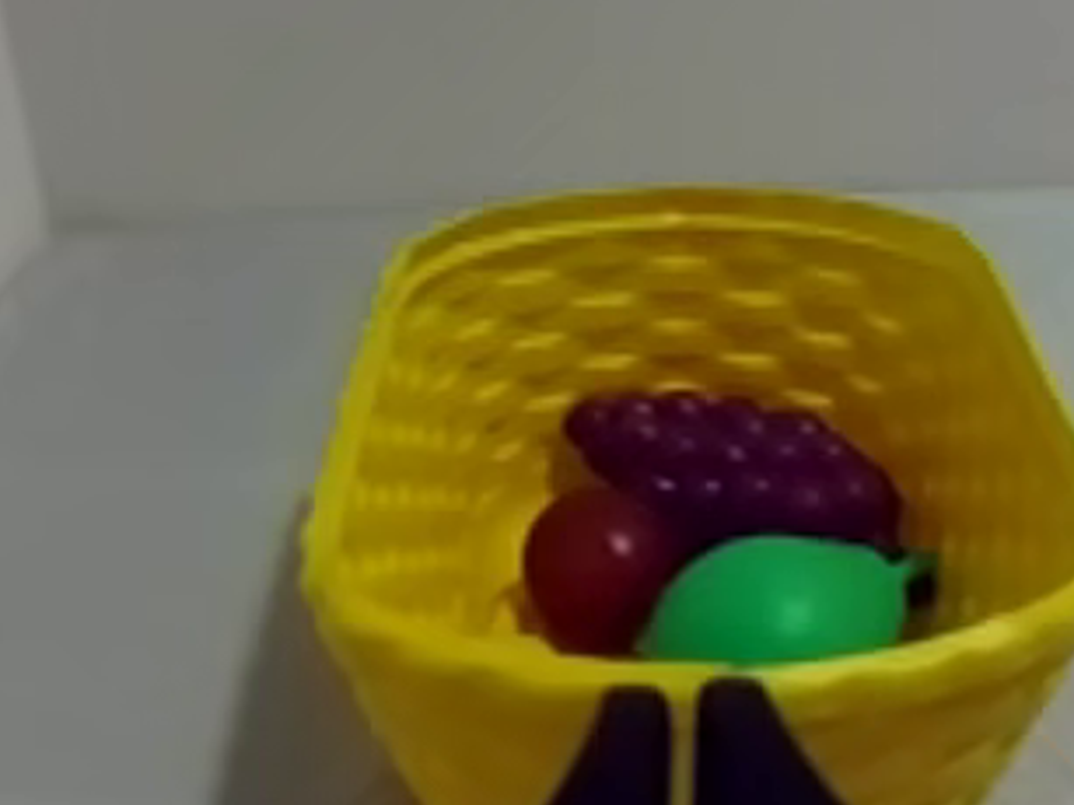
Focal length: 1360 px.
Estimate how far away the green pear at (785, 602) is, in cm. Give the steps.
Physical size ≈ 6.9 cm
Opposite edges: (659, 602), (904, 602)
Apparent size = 904 - 659 = 245 px
Depth = focal length · physical size / apparent size = 1360 · 6.9 / 245 = 38.3 cm
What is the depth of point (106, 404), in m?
0.554
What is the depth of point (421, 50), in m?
0.657
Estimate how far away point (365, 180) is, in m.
0.693
